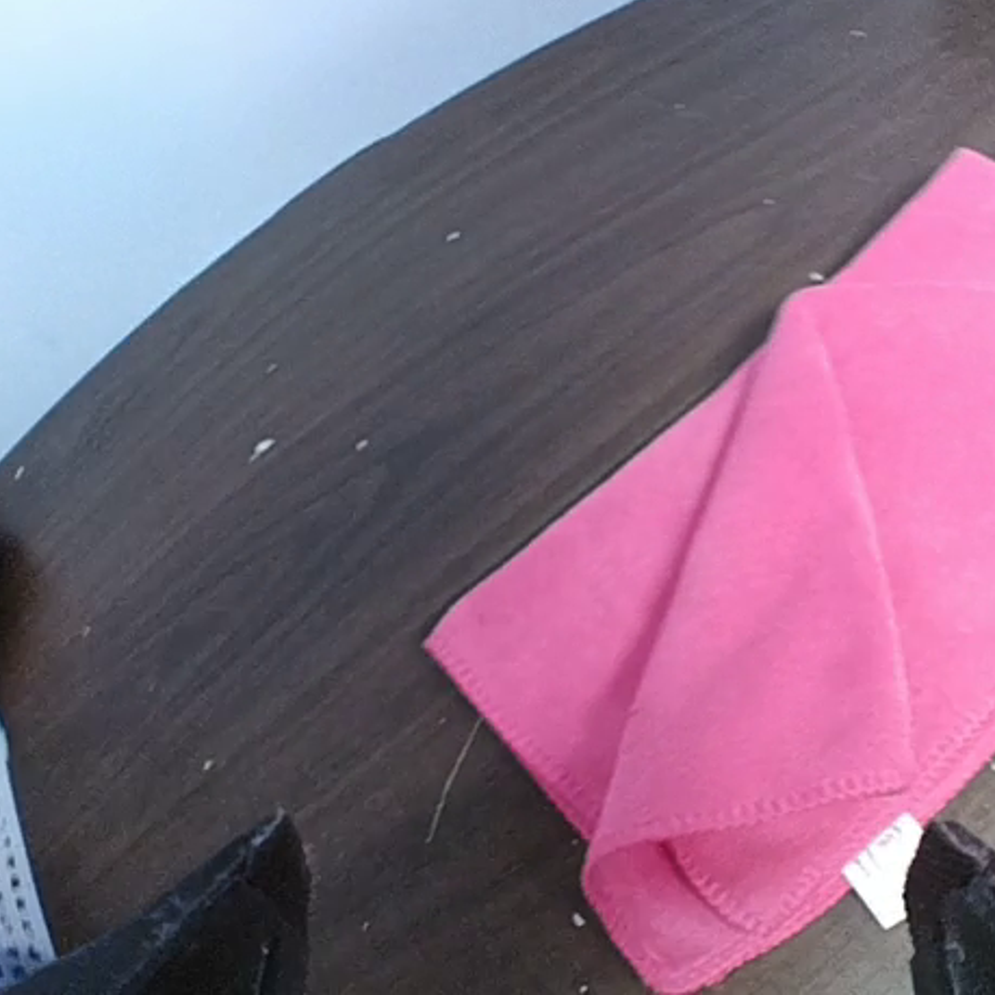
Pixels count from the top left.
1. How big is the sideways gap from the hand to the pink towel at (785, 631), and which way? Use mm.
Right 51 millimetres.
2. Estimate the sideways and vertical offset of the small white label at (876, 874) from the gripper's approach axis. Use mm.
Right 75 millimetres, down 81 millimetres.
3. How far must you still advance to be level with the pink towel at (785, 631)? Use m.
Around 0.106 metres.
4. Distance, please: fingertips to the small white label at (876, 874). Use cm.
Around 12.3 centimetres.
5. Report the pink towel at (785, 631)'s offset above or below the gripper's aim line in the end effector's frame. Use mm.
Down 32 millimetres.
